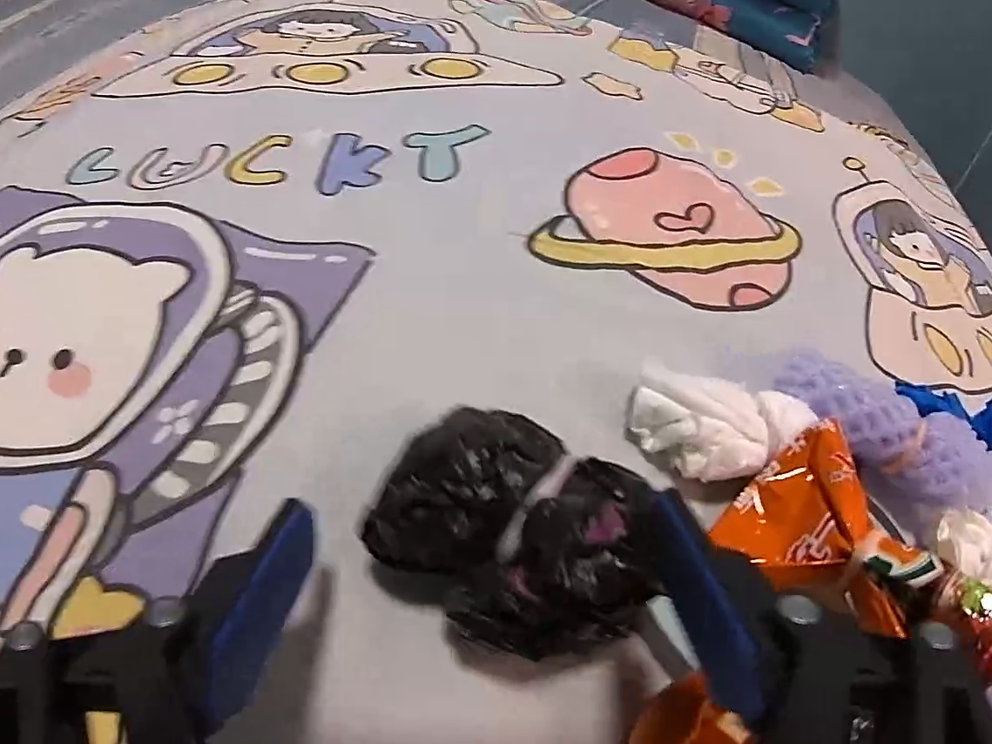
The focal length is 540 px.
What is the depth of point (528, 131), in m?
0.329
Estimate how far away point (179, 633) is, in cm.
6.5
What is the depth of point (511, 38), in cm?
45.0
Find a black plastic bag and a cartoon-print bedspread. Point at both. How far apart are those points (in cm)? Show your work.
Black plastic bag: at (462, 478), depth ≈ 12.7 cm
Cartoon-print bedspread: at (313, 214), depth ≈ 24.6 cm
Offset in the image plane ≈ 12.7 cm
Depth offset = 24.6 − 12.7 = 11.9 cm
Distance = √(offset in the image plane² + depth offset²) = √(12.7² + 11.9²) = 17.4 cm
